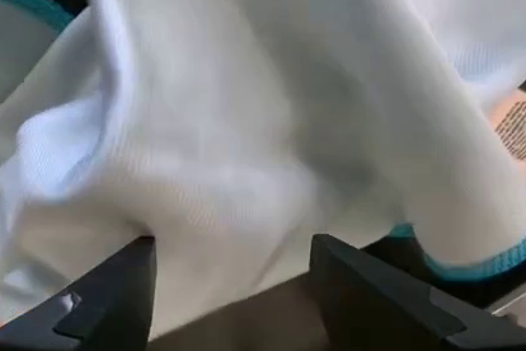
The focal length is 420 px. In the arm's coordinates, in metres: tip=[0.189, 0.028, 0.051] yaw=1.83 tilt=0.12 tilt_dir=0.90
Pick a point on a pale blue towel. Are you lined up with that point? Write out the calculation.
Pale blue towel: pixel (244, 126)
Going straight down, the gripper lands at: (240, 235)
Gap right in the image ~ 0.003 m
Gap up in the image ~ 0.027 m
Image right, in the arm's axes = (cos(yaw), sin(yaw)) = (cos(1.83), sin(1.83)) = (-0.256, 0.967)
Image up, in the arm's axes = (-sin(yaw), cos(yaw)) = (-0.967, -0.256)
Move = gap right * image right + gap up * image up = 0.003 * (-0.256, 0.967) + 0.027 * (-0.967, -0.256) = (-0.027, -0.004) m
New position = tip + move = (0.189, 0.028) + (-0.027, -0.004) = (0.162, 0.024) m
Length of the move = sqrt((-0.027)**2 + (-0.004)**2) = 0.027 m
Lined up (within 0.02 m)? 0.027 >= 0.02, so no
